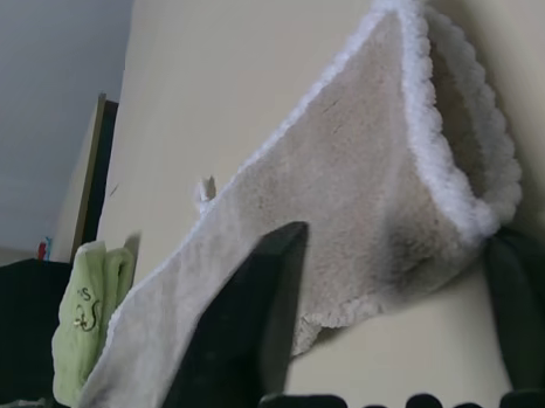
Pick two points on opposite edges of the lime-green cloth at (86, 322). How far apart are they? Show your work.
True size ≈ 17.9 cm
Edge pixels: (62, 402), (108, 251)
Size in pixels = √((108 - 62)² + (402 - 251)²) = 158 px
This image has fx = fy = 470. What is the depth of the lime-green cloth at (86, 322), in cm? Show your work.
Distance = focal length · true size / size in pixels = 470 · 17.9 / 158 = 53.2 cm
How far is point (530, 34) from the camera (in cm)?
13.9
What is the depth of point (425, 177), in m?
0.12
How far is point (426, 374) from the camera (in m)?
0.14
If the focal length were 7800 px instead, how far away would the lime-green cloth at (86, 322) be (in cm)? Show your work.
Distance = focal length · true size / size in pixels = 7800 · 17.9 / 158 = 883.7 cm
